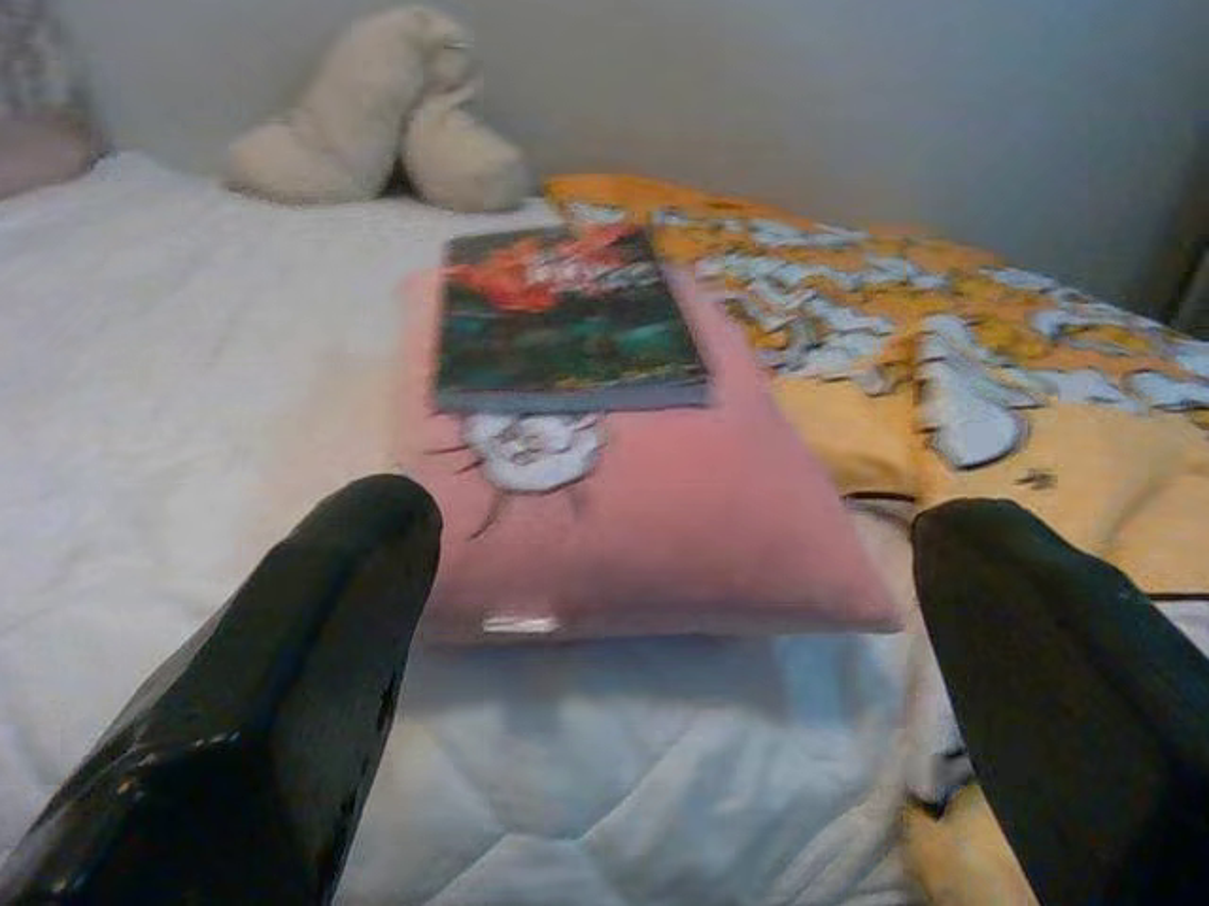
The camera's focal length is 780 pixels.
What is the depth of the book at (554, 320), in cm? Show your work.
Physical size ≈ 13.6 cm
Edges: (441, 326), (681, 314)
Size in the image = √((681 − 441)² + (326 − 314)²) = 240 px
Distance = focal length × physical size ÷ size in the image = 780 × 13.6 ÷ 240 = 44.2 cm
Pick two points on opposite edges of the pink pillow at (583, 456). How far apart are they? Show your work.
Physical size ≈ 20.5 cm
Edges: (405, 461), (805, 450)
Size in the image = √((805 − 405)² + (461 − 450)²) = 400 px
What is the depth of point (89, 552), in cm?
42.0
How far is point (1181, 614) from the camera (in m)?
0.434
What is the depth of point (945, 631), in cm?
9.6
